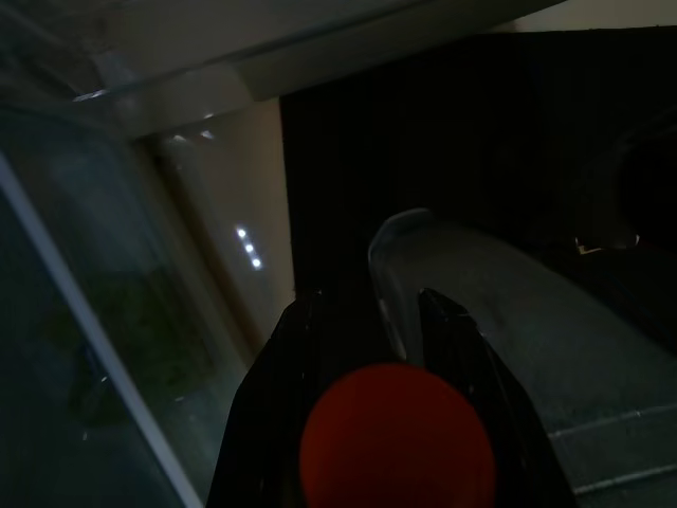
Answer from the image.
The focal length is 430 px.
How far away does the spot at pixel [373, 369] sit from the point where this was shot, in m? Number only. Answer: 0.070
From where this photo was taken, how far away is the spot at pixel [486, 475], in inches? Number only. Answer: 2.4
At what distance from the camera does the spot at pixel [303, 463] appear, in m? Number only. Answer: 0.064
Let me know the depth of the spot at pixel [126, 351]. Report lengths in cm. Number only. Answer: 30.9
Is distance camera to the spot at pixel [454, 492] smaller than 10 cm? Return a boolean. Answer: True
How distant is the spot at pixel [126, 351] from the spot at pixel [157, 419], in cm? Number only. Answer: 5.5
